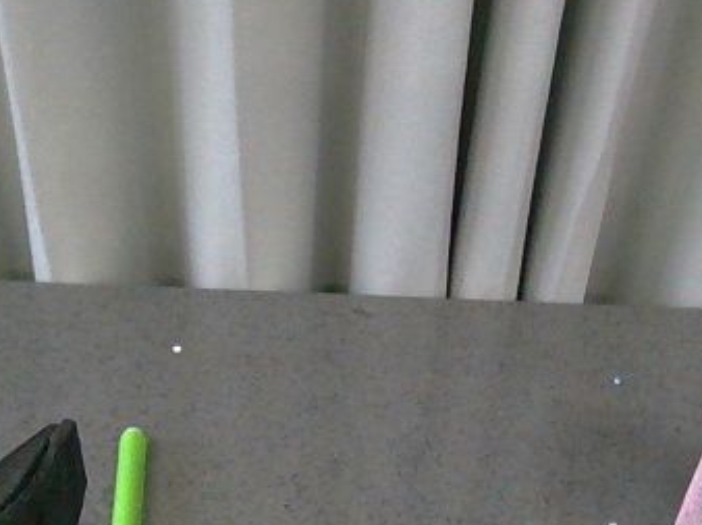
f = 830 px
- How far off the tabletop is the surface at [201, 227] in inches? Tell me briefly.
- It's 1.9 in up.
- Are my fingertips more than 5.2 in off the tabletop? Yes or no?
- Yes.
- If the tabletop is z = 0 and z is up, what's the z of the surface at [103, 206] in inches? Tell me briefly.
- It's 2.5 in up.
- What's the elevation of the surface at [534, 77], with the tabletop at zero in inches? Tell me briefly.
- Its height is 7.3 in.
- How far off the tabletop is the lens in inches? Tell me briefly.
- The camera is at 13.6 in.
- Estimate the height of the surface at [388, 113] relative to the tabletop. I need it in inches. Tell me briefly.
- It's 6.0 in up.
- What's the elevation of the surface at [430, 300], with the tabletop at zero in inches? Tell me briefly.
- Its height is 0.0 in.
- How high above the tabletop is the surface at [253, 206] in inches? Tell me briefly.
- Its height is 3.1 in.
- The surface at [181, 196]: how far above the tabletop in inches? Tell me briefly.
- Its height is 2.6 in.
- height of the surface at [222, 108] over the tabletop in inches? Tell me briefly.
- Its height is 6.1 in.
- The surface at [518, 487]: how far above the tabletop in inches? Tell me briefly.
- Its height is 0.0 in.
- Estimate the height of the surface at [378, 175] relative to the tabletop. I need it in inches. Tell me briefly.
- It's 4.0 in up.
